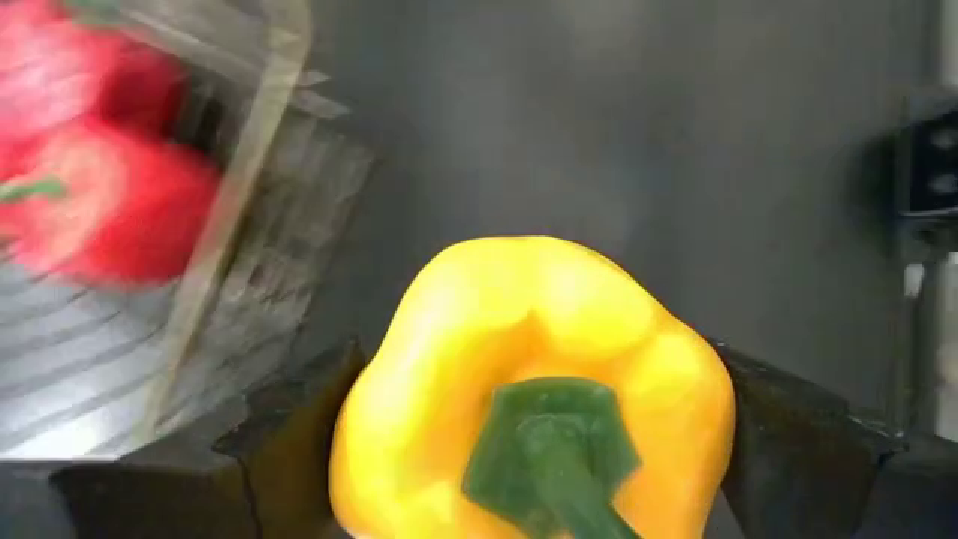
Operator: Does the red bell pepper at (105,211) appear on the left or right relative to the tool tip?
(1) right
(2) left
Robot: 2
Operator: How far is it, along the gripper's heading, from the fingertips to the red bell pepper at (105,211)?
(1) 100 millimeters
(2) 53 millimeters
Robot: 1
